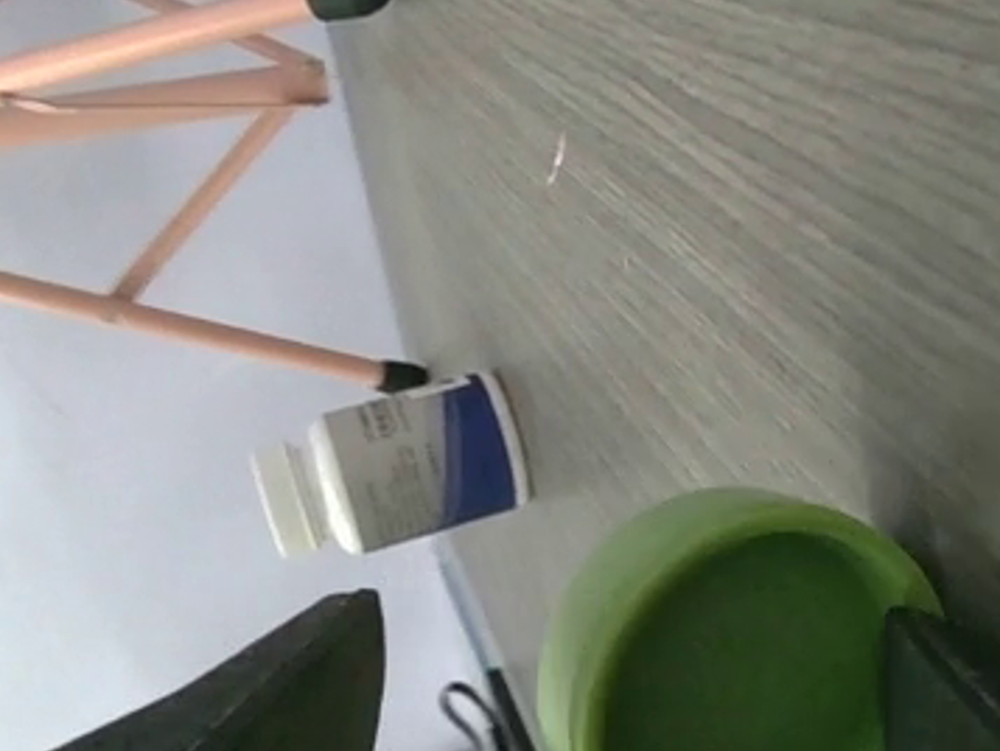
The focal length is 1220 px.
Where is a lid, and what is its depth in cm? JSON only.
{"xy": [287, 503], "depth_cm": 40.2}
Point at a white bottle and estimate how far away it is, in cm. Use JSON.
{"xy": [404, 469], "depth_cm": 40.2}
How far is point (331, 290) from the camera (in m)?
0.771
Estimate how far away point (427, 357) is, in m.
0.610
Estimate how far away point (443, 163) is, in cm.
40.5
